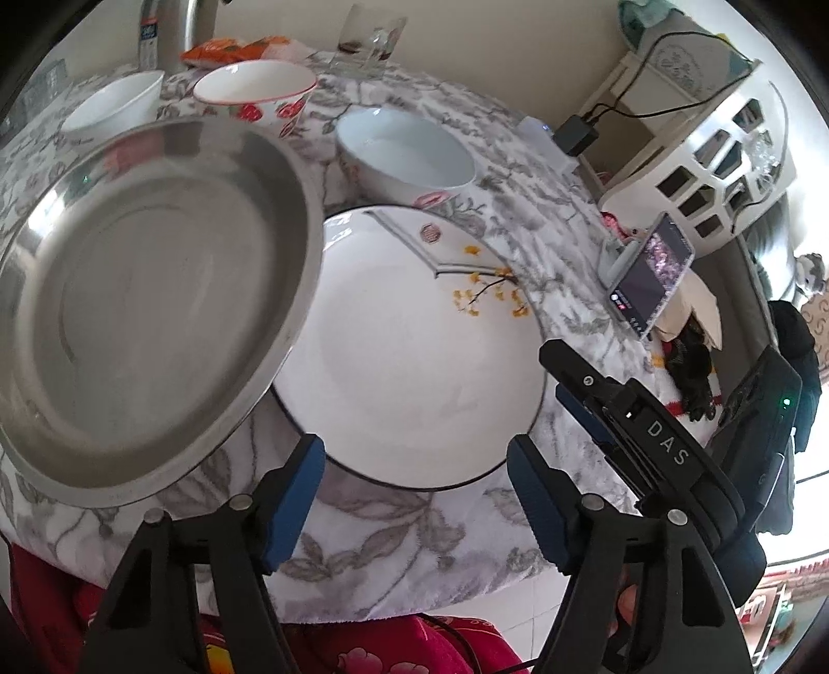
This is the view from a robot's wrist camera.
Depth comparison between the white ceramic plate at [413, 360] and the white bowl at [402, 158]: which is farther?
When the white ceramic plate at [413, 360] and the white bowl at [402, 158] are compared by camera distance, the farther is the white bowl.
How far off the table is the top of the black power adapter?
The top of the black power adapter is 0.088 m above the table.
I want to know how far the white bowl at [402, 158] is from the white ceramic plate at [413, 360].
The distance separating the white bowl at [402, 158] and the white ceramic plate at [413, 360] is roughly 0.175 m.
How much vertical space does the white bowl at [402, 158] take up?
In this pose, the height of the white bowl at [402, 158] is 0.054 m.
